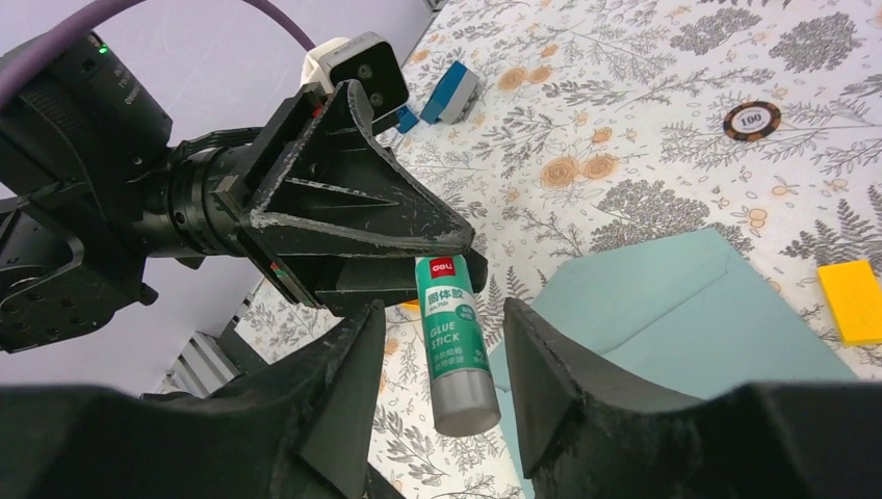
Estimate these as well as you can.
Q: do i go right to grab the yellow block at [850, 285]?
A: yes
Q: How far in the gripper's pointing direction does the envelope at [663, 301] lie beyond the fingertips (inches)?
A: Around 4.3 in to go.
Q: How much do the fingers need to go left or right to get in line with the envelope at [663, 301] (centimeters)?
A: Maybe 16.6 cm right.
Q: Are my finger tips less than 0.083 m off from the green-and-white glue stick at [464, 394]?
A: yes
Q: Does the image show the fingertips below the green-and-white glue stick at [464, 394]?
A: No.
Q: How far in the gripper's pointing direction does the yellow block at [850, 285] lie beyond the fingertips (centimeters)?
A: About 7.9 cm, forward only.
